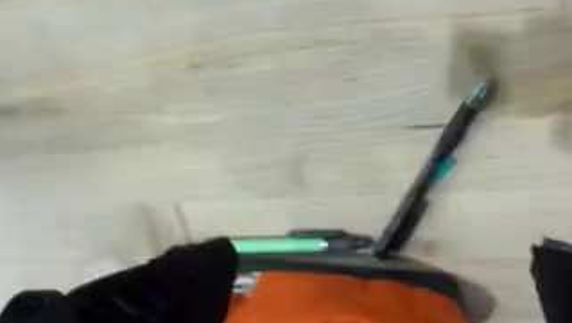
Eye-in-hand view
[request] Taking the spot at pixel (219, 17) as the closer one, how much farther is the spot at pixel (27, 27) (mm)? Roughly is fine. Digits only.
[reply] 85
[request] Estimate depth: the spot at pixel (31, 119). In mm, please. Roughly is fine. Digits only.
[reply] 576
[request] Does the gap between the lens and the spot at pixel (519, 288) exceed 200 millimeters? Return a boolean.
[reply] true
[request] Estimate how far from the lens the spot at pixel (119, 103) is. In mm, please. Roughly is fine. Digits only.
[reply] 526
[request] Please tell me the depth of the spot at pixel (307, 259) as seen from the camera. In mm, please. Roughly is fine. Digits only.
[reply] 474
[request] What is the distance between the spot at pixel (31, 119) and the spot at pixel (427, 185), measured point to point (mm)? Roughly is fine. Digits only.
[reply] 341
